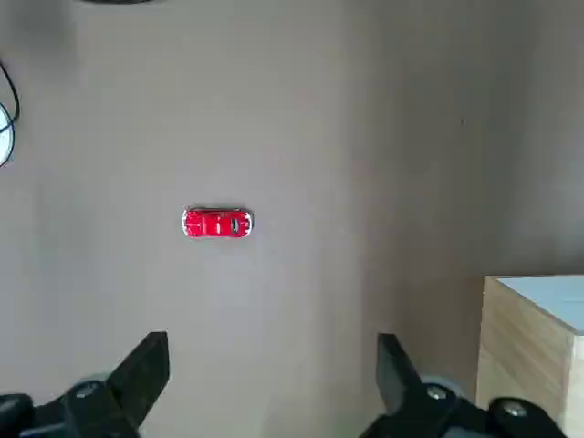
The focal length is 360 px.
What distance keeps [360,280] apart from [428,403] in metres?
0.537

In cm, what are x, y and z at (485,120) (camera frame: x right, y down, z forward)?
(30.9, -16.6, 56.4)

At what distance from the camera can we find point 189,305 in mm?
640

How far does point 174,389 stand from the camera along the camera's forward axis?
0.672 m

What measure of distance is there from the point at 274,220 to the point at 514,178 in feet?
1.324

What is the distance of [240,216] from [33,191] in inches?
14.53

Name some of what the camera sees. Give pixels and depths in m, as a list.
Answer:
- red toy car (218,223): 0.582 m

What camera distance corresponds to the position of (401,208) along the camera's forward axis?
59.5 cm

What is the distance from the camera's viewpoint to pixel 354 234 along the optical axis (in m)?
0.605

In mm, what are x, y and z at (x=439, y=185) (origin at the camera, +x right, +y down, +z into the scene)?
(242, -64, 586)

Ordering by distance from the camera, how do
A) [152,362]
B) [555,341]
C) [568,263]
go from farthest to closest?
[568,263] → [555,341] → [152,362]

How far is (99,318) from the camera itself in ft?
2.133

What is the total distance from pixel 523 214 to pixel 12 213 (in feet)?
2.894

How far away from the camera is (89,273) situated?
63.4 centimetres

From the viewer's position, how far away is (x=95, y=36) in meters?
0.560

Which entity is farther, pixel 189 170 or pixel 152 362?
pixel 189 170

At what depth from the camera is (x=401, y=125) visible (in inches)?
22.44

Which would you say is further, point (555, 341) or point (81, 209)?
point (81, 209)
